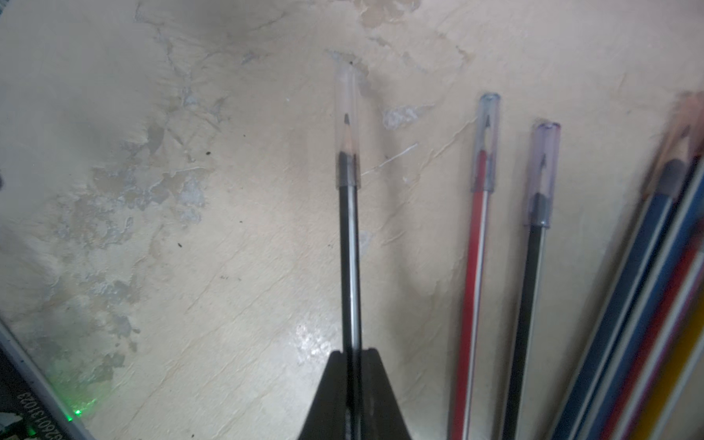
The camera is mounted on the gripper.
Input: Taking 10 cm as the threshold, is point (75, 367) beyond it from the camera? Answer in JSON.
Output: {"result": true}
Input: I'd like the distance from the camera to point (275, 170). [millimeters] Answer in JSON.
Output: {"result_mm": 160}
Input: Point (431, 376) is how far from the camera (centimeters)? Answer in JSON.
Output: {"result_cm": 12.8}
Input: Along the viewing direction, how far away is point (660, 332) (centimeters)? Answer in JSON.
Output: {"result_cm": 10.8}
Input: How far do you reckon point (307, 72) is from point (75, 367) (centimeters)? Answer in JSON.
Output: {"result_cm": 22.9}
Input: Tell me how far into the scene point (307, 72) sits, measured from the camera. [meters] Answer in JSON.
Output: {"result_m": 0.165}
